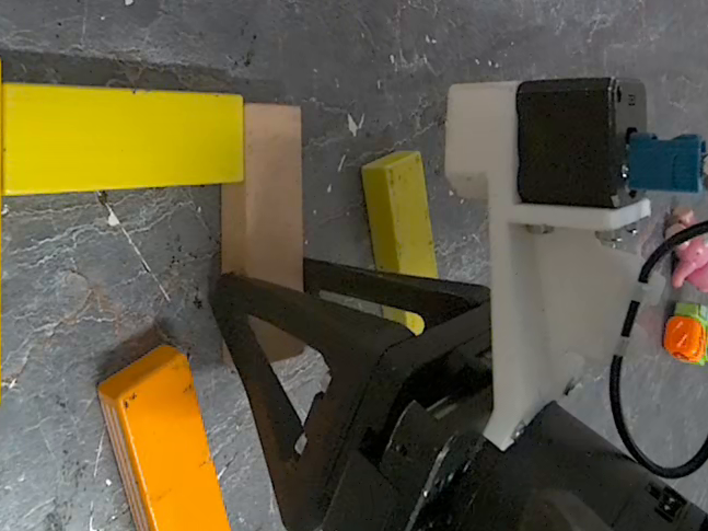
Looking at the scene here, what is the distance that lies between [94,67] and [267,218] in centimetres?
8.1

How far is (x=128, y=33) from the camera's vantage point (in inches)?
8.98

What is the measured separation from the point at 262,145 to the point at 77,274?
3.08 inches

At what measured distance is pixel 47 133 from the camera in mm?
195

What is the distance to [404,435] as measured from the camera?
197mm

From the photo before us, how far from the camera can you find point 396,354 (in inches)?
8.09

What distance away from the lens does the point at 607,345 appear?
0.666 ft

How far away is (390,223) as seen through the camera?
0.327 m

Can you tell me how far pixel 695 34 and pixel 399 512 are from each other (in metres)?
0.609

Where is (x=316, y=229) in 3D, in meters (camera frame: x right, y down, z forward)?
(-0.017, -0.016, 0.308)

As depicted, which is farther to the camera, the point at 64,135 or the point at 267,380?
the point at 267,380

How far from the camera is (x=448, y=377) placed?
21.2 cm

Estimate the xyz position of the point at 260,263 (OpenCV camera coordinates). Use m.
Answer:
(-0.035, -0.002, 0.264)

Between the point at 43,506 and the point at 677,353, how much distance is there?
52.7cm

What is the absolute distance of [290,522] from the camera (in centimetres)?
22.3

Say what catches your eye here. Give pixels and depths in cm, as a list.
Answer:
- orange block (174, 489): 24.6 cm

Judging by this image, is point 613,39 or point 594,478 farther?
point 613,39
